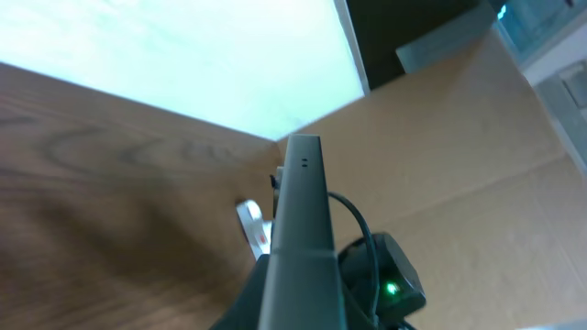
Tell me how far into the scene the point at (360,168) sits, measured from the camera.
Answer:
Its depth is about 1001 millimeters.
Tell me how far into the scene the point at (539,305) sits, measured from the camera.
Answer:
Its depth is about 783 millimeters.
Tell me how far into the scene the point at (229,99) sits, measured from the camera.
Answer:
Its depth is about 644 millimeters.
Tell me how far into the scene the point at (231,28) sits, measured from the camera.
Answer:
Its depth is about 427 millimeters.
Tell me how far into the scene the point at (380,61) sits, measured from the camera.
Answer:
Its depth is about 989 millimeters.
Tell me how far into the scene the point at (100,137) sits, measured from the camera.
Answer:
Its depth is about 403 millimeters.
